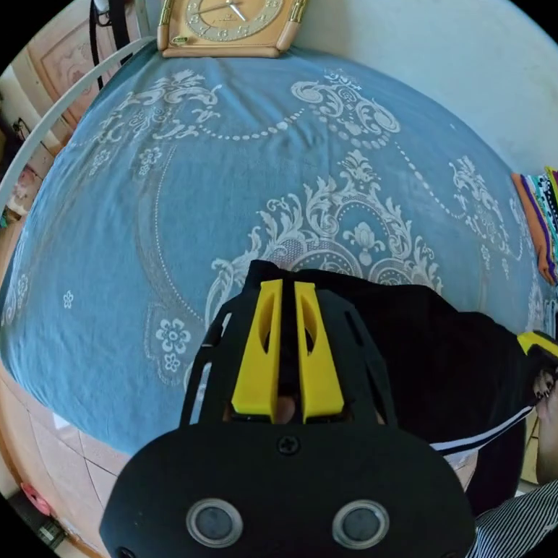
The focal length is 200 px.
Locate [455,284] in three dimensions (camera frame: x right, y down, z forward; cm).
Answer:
(49.5, 0.7, 44.0)

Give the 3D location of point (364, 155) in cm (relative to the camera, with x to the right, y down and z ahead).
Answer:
(23.7, -35.2, 48.5)

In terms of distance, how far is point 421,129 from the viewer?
0.57 meters

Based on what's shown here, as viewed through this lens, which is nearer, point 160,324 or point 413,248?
point 160,324

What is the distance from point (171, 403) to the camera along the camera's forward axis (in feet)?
1.01

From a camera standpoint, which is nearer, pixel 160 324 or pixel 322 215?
pixel 160 324

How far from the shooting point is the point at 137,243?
366mm

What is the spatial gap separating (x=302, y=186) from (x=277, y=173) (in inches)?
2.55

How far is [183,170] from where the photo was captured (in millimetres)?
414

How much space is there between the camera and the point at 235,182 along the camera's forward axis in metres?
0.42

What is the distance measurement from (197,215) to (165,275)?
0.14 metres

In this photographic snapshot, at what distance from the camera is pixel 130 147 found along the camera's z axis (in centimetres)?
41.2

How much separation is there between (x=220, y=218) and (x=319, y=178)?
25.1 centimetres

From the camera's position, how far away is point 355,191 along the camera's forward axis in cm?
45.3

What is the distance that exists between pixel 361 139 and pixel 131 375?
832mm

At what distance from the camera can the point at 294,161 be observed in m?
0.45

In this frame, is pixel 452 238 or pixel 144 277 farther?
pixel 452 238

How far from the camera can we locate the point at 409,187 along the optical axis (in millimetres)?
484

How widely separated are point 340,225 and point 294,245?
116 mm

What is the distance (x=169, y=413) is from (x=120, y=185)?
531mm

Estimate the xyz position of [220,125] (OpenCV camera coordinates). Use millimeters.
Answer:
(-163, -419, 453)
